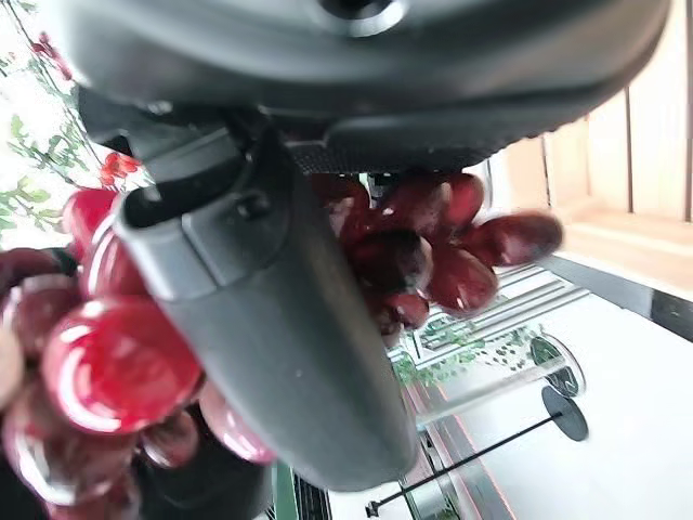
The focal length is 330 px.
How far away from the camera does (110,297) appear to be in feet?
0.240

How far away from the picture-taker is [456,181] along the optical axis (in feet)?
0.349

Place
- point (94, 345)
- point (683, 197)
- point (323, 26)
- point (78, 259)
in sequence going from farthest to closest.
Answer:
point (683, 197) > point (78, 259) > point (94, 345) > point (323, 26)

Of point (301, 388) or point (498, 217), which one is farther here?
point (498, 217)

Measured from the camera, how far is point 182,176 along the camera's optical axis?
0.181 feet

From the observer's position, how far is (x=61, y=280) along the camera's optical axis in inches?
3.33

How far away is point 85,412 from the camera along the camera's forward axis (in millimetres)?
67

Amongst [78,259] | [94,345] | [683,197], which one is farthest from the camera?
[683,197]

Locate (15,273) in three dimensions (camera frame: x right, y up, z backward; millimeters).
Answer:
(-92, 0, -91)

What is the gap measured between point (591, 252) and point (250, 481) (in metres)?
0.399

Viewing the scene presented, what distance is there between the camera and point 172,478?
107 mm

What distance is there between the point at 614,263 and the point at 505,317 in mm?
821

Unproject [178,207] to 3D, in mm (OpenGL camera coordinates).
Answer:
(-28, 11, -56)

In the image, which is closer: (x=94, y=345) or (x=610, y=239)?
(x=94, y=345)

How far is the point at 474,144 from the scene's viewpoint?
0.218 feet

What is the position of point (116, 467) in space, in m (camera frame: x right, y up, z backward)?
(-0.055, -0.047, -0.079)

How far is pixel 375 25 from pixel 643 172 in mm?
504

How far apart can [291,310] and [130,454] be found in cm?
6.2

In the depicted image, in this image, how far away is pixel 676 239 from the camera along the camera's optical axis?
12.78 inches

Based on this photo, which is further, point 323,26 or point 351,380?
point 351,380

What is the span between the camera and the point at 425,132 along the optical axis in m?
0.061

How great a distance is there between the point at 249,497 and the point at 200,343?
98 millimetres

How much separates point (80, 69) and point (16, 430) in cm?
7.5
